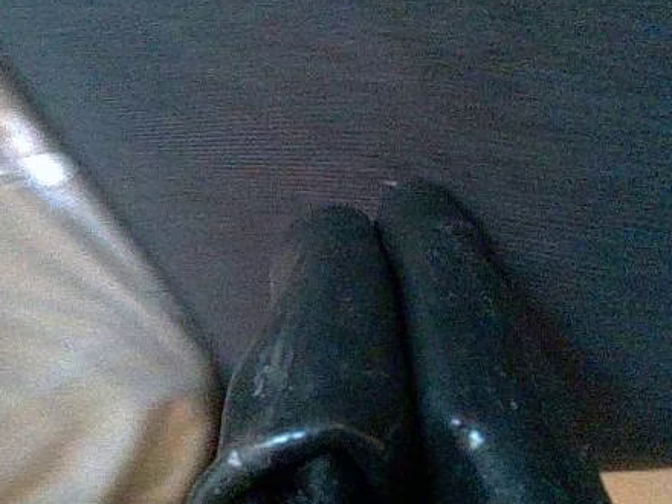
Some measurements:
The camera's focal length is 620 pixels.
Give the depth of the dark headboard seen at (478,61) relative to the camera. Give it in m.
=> 0.086m.
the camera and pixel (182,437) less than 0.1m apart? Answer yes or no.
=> No.
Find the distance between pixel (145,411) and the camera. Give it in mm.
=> 258mm.
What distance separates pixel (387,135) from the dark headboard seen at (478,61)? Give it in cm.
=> 1.7cm.
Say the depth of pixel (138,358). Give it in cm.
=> 26.3cm.
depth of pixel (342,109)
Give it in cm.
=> 9.8cm.
